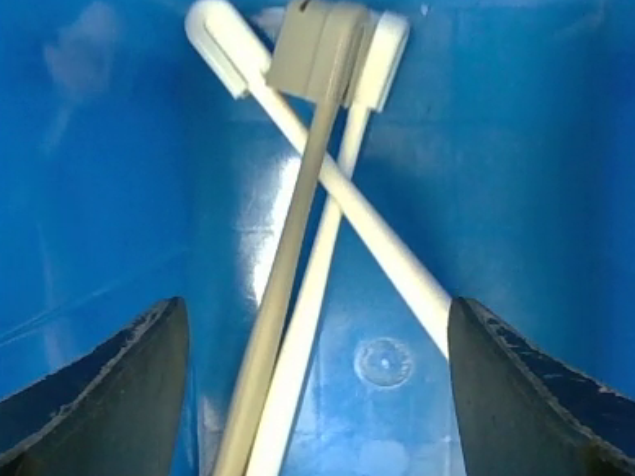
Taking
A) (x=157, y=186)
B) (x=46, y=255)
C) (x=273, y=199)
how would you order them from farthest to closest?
(x=273, y=199) → (x=157, y=186) → (x=46, y=255)

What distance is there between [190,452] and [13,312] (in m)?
0.118

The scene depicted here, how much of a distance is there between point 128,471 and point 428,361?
5.36 inches

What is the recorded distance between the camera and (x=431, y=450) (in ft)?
0.745

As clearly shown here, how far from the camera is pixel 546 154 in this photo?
20.8 cm

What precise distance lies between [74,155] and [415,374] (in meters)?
0.125

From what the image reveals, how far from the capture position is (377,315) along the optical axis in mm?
223

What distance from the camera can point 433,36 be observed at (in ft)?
0.681

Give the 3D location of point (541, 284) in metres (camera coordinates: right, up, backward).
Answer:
(0.068, -0.014, -0.214)

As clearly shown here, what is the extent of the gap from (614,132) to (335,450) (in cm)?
13.1

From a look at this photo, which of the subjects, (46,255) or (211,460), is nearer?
(46,255)

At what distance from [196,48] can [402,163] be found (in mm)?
71

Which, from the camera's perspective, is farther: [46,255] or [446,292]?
[446,292]

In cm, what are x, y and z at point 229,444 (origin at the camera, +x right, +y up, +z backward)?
(-2.8, -6.5, -22.3)

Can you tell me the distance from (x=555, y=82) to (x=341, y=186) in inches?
2.74

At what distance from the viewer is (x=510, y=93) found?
0.207 metres

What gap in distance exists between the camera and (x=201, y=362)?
0.764ft

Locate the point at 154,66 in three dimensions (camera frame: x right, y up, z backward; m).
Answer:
(-0.045, 0.047, -0.194)

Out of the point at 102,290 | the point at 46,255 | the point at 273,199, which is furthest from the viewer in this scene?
the point at 273,199

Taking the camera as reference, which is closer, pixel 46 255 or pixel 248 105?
pixel 46 255

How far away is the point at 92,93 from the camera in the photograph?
0.162m

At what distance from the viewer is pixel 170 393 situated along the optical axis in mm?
129

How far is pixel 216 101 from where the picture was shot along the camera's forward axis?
219 millimetres
